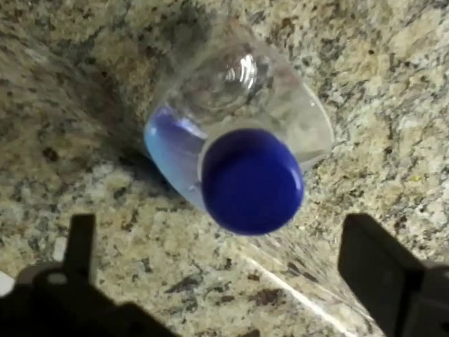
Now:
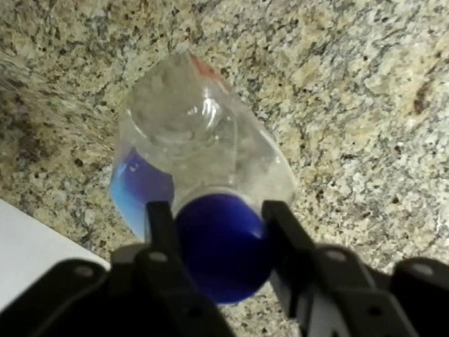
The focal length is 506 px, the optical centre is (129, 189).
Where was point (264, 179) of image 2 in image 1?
moved
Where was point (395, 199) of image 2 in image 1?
out of view
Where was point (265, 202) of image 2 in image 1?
moved
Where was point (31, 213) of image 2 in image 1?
out of view
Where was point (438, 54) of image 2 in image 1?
out of view
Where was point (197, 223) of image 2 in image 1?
moved
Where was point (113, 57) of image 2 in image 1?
out of view
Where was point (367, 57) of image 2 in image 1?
out of view
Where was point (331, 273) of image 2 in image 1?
on the gripper
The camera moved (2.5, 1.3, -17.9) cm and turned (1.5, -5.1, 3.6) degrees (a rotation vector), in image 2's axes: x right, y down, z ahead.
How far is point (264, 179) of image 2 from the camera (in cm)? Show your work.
Match in image 1: it moved, so can't triangulate
Depth ≈ 18.9 cm
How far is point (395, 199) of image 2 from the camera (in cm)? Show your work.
Match in image 1: out of view, so can't triangulate
Depth ≈ 49.3 cm
